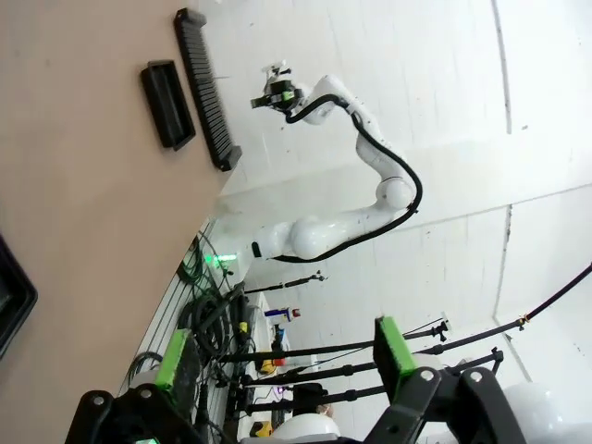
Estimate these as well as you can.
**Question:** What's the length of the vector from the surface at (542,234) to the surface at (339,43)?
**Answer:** 228 centimeters

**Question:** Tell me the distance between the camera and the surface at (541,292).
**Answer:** 265 centimeters

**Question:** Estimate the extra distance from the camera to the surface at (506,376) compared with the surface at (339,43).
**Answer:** 49 centimeters

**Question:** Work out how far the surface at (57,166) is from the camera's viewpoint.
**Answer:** 33 centimeters

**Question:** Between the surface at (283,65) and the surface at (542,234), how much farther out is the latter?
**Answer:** 138 centimeters

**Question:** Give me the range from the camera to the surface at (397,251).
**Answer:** 245 centimeters

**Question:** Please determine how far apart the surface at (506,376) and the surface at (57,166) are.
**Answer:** 320 centimeters

